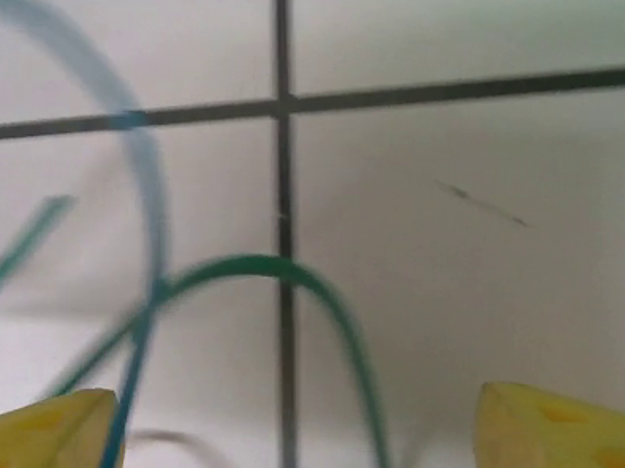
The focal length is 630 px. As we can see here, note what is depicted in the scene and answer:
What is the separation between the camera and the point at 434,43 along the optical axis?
0.399ft

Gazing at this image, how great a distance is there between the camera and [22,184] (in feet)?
0.48

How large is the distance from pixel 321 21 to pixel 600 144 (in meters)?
0.06

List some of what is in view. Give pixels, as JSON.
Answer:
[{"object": "blue strand", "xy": [149, 177]}]

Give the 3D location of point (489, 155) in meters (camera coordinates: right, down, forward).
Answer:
(0.033, -0.015, 0.119)

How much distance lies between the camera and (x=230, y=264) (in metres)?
0.13

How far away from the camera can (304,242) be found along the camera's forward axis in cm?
12.8

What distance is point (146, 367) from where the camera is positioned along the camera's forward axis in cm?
13.7

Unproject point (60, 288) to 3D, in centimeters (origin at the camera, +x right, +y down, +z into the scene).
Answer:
(-5.8, 1.3, 14.3)

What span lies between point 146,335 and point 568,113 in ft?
0.32

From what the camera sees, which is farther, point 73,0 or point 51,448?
point 73,0

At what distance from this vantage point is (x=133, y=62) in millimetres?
140

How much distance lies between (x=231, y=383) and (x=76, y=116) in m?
0.07

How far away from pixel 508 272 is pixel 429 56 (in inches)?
1.74

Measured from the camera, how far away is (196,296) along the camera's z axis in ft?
0.44

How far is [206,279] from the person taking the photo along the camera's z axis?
0.13 m

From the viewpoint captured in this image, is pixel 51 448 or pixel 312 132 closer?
pixel 51 448
